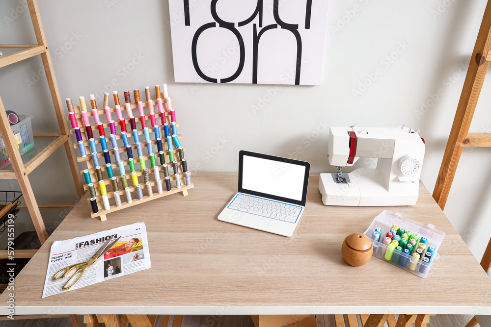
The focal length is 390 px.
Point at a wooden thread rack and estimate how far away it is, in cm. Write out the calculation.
Location: (126, 162)
Endpoints: (106, 94), (144, 202)
Size in pixels = √((144 − 106)² + (202 − 94)²) = 114 px
Actual size ≈ 41.8 cm
Distance = focal length × actual size / size in pixels = 390 × 41.8 / 114 = 143.0 cm
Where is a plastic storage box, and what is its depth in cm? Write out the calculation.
Location: (401, 256)
Endpoints: (371, 224), (437, 258)
Size in pixels = √((437 − 371)² + (258 − 224)²) = 74 px
Actual size ≈ 24.5 cm
Distance = focal length × actual size / size in pixels = 390 × 24.5 / 74 = 129.1 cm
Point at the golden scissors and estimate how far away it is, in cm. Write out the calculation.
Location: (83, 265)
Endpoints: (53, 281), (120, 236)
Size in pixels = √((120 − 53)² + (281 − 236)²) = 81 px
Actual size ≈ 24.6 cm
Distance = focal length × actual size / size in pixels = 390 × 24.6 / 81 = 118.4 cm
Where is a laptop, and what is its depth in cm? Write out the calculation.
Location: (268, 193)
Endpoints: (241, 225), (295, 161)
Size in pixels = √((295 − 241)² + (225 − 161)²) = 84 px
Actual size ≈ 31.1 cm
Distance = focal length × actual size / size in pixels = 390 × 31.1 / 84 = 144.4 cm
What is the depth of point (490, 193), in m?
1.68
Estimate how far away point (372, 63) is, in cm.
146.9
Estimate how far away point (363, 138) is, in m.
1.39
